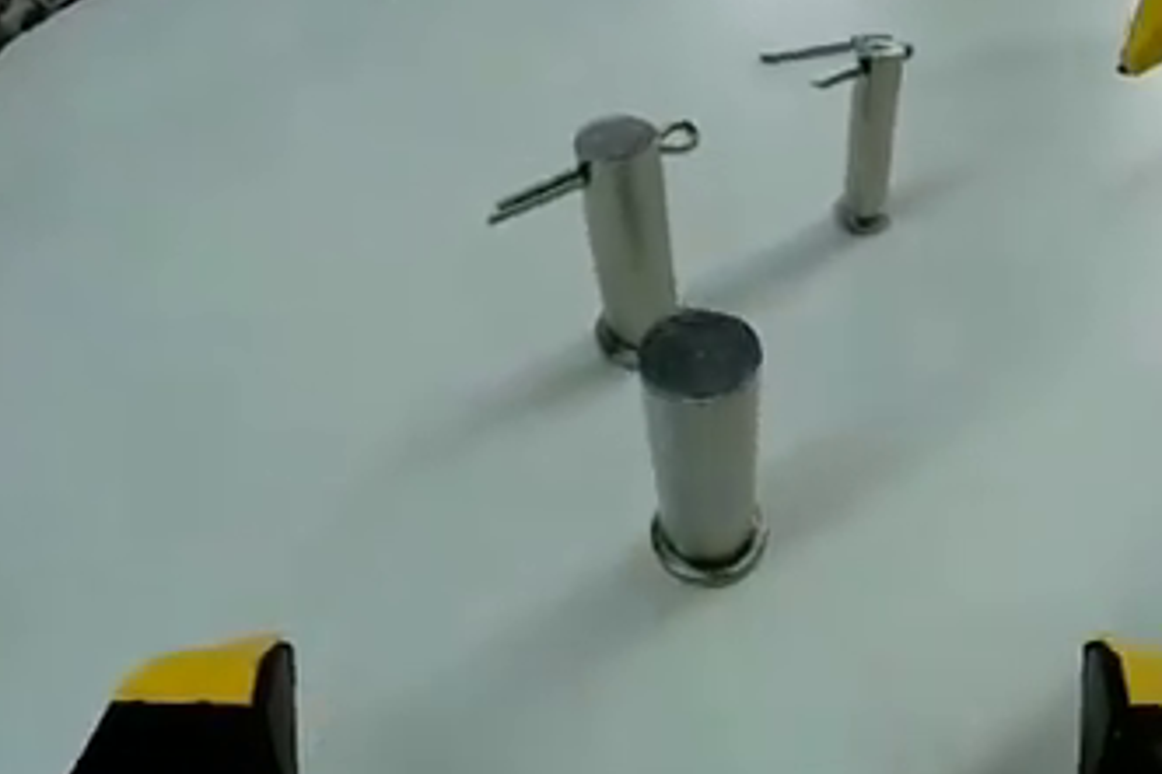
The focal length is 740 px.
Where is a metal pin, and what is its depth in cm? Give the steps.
Location: (701, 358)
Opposite edges: (650, 447), (755, 445)
Apparent size = sqrt((755 - 650)**2 + (447 - 445)**2) = 105 px
Physical size ~ 1.8 cm
Distance = focal length * physical size / apparent size = 740 * 1.8 / 105 = 12.7 cm
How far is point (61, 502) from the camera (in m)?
0.17
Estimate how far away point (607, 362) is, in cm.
20.2
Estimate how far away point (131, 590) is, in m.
0.15
